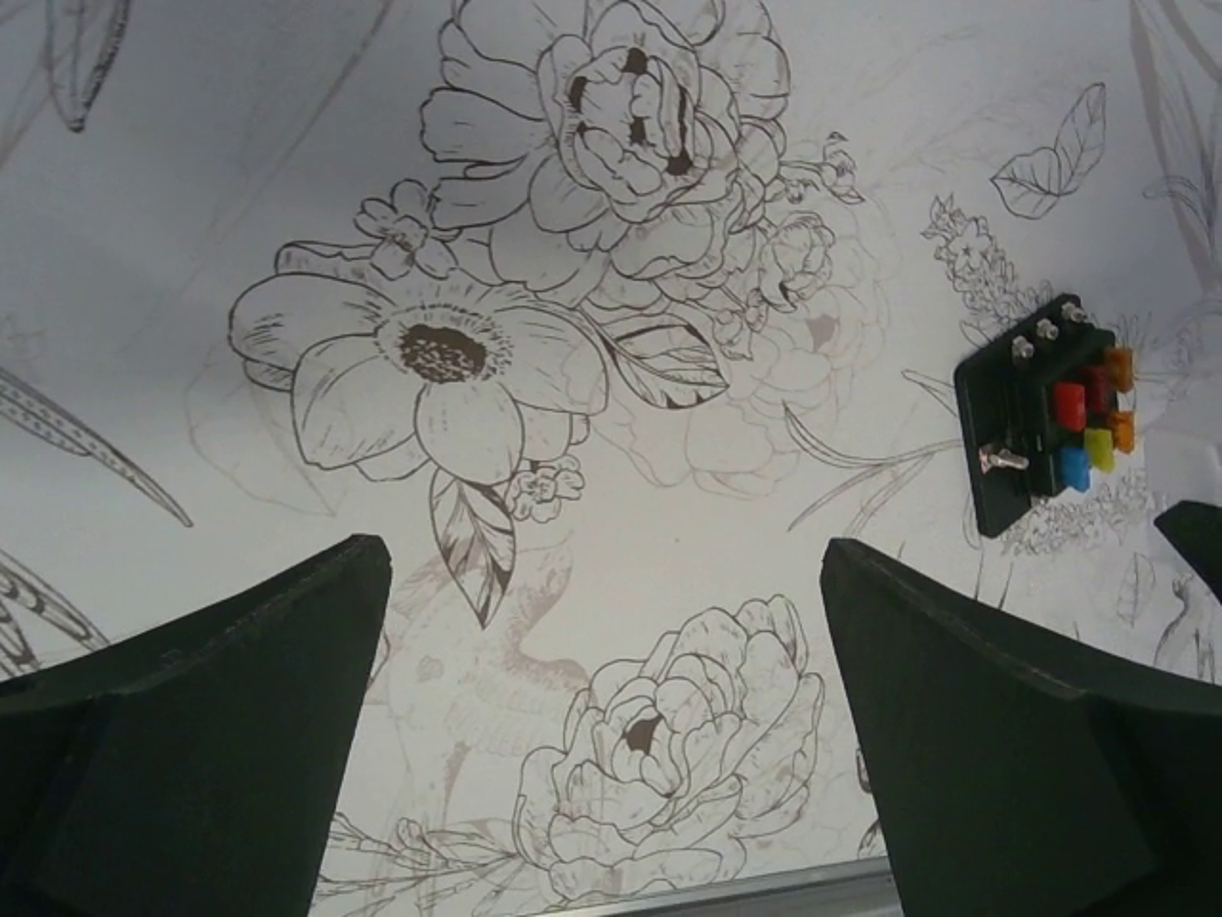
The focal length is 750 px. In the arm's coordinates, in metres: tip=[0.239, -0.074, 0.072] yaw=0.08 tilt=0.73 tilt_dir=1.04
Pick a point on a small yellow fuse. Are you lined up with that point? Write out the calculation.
Small yellow fuse: at (1096, 440)
Spot straight below the gripper: (476, 462)
Gap right in the image ≈ 0.247 m
Gap up in the image ≈ -0.019 m, after correcting for the viewing angle (in raw pixels, the point is above the landing spot)
Image right, in the arm's axes = (cos(yaw), sin(yaw)) = (cos(0.08), sin(0.08)) = (0.997, 0.080)
Image up, in the arm's axes = (-sin(yaw), cos(yaw)) = (-0.080, 0.997)
Move = gap right * image right + gap up * image up = 0.247 * (0.997, 0.080) + (-0.019) * (-0.080, 0.997) = (0.248, 0.001) m
Goal = tip + move = (0.239, -0.074) + (0.248, 0.001) = (0.487, -0.073) m
Distance to move = sqrt(0.248^2 + 0.001^2) = 0.248 m
Lined up (within 0.02 m)? 0.248 >= 0.02, so no
